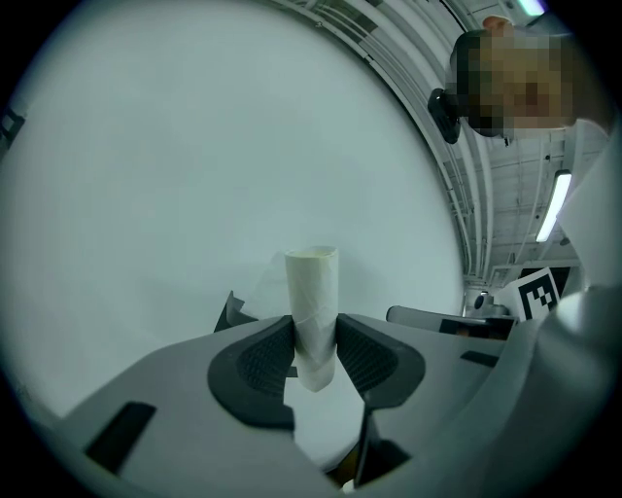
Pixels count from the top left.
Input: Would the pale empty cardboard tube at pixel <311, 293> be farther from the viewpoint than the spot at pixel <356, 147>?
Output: No.
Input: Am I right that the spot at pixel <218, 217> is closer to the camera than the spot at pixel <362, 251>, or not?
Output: Yes.
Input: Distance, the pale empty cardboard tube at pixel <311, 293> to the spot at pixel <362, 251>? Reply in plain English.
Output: The vector from the pale empty cardboard tube at pixel <311, 293> to the spot at pixel <362, 251> has a length of 13.2 in.
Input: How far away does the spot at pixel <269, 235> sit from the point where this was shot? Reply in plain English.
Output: Measured from the camera, the spot at pixel <269, 235> is 10.1 in away.
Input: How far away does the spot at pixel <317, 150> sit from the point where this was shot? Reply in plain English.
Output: Relative to the camera, the spot at pixel <317, 150> sits at a depth of 12.4 in.
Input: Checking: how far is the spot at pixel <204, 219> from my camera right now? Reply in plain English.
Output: The spot at pixel <204, 219> lies at roughly 7.9 in from the camera.
